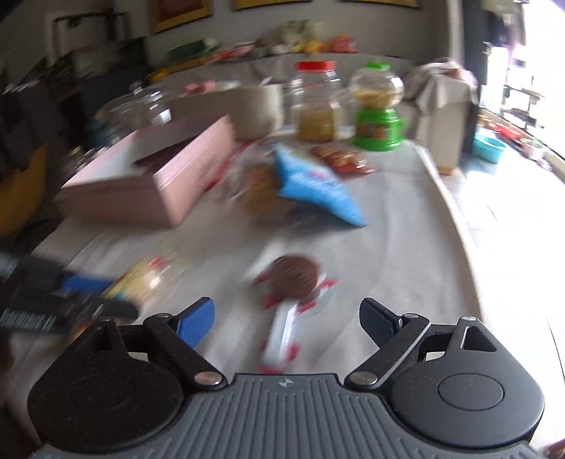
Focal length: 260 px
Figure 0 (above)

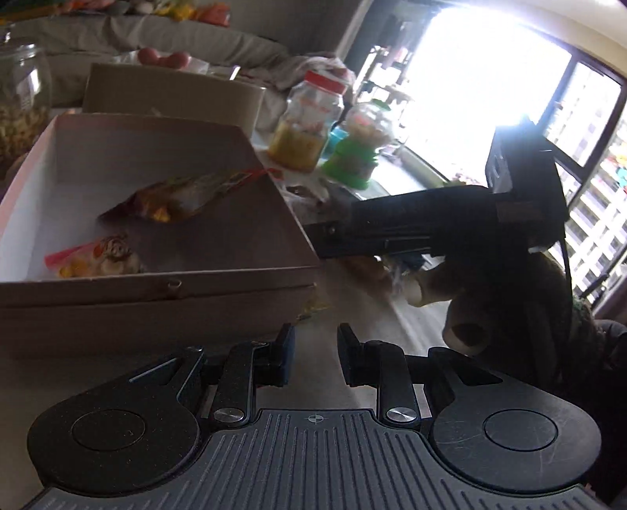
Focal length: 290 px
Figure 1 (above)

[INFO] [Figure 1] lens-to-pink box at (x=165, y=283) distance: 109 mm
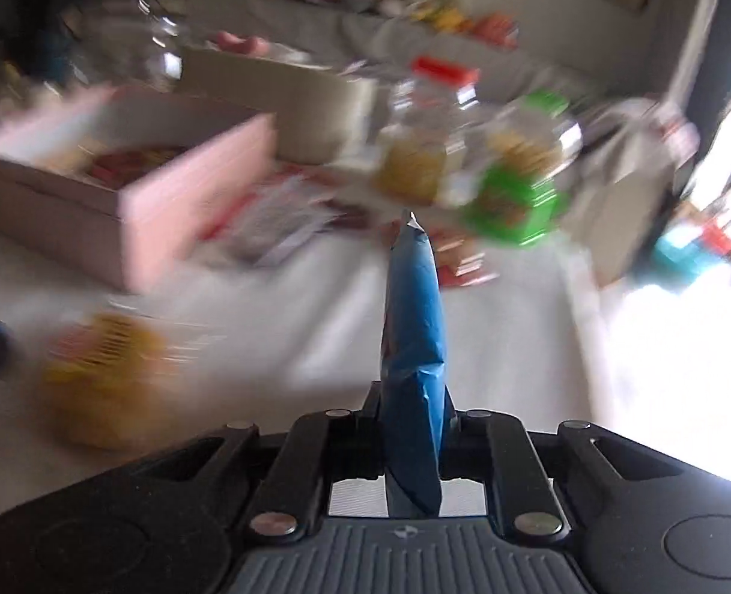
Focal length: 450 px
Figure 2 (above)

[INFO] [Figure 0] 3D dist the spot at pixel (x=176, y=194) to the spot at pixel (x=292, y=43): 2073 mm
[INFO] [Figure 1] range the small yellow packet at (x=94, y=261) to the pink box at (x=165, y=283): 78 mm
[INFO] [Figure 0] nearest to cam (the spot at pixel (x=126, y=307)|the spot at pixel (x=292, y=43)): The spot at pixel (x=126, y=307)
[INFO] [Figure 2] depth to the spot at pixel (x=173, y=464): 73 mm
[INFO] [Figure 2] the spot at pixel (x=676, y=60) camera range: 1381 mm
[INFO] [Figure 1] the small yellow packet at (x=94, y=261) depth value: 140 mm
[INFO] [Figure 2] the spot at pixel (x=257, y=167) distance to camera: 387 mm
